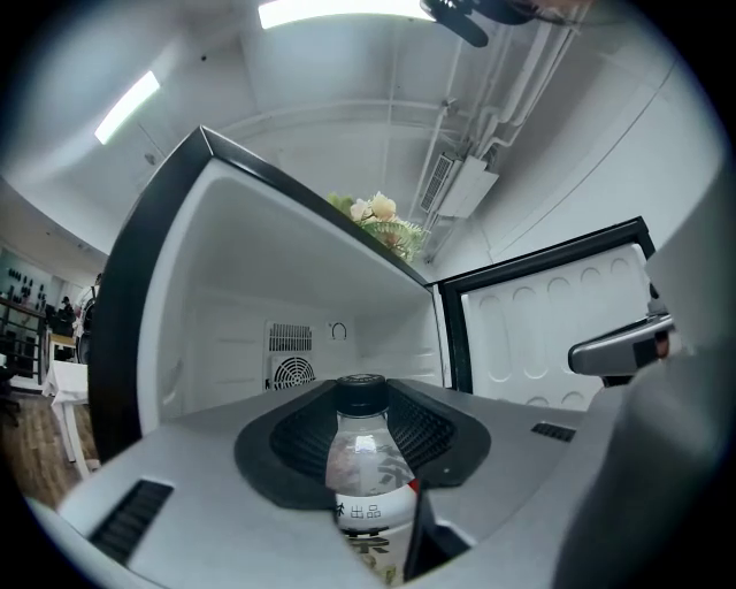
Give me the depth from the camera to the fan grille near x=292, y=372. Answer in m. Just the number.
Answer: 0.272
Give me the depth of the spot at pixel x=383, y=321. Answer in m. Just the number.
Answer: 0.396
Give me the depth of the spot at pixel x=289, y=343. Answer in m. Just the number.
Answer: 0.291
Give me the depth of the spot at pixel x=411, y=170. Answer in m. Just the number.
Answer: 2.298
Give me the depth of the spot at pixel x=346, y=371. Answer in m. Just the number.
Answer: 0.382
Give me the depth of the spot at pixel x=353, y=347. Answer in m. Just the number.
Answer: 0.420
